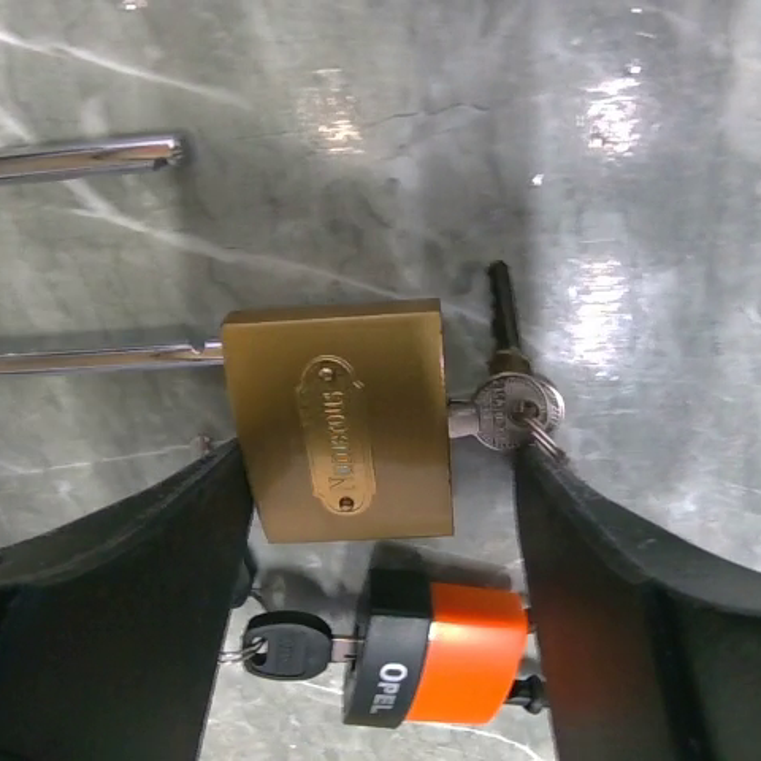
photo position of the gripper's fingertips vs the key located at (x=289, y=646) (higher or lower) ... higher
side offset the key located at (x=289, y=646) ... 2.5 centimeters left
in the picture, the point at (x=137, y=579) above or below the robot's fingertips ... below
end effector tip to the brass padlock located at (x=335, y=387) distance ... 2.9 centimeters
